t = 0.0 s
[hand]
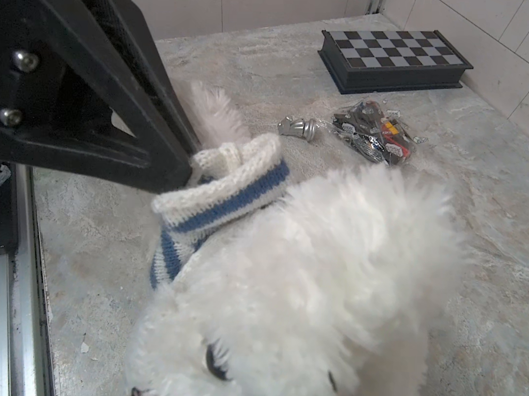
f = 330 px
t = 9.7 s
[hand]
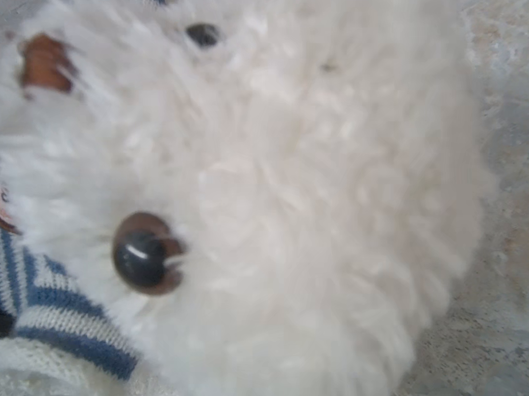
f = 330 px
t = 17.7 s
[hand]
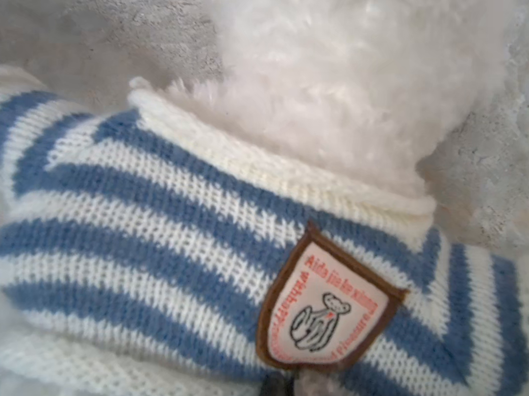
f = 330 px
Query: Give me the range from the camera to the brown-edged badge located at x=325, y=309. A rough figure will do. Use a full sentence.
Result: In this image, the depth of the brown-edged badge located at x=325, y=309 is roughly 80 millimetres.
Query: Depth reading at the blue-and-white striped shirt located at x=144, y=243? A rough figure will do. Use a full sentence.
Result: The z-distance from the camera to the blue-and-white striped shirt located at x=144, y=243 is 82 millimetres.
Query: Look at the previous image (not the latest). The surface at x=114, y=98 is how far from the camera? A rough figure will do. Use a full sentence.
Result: The range from the camera to the surface at x=114, y=98 is 67 millimetres.
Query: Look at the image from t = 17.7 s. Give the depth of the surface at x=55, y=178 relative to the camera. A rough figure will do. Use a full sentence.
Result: The camera sees the surface at x=55, y=178 at a depth of 90 millimetres.
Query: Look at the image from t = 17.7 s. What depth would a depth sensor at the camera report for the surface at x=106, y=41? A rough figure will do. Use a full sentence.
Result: The camera is separated from the surface at x=106, y=41 by 219 millimetres.
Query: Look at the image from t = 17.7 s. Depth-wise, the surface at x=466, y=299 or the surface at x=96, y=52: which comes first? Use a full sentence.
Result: From the camera's viewpoint, the closer of the surface at x=466, y=299 and the surface at x=96, y=52 is the surface at x=466, y=299.
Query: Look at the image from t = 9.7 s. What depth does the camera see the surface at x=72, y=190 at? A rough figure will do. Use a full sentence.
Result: The scene depth at the surface at x=72, y=190 is 69 millimetres.
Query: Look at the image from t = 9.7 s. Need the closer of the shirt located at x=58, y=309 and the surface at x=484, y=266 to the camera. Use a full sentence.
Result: Comparing the shirt located at x=58, y=309 and the surface at x=484, y=266, the smaller distance from the camera belongs to the shirt located at x=58, y=309.
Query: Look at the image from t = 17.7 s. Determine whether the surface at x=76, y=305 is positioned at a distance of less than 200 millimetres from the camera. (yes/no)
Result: yes
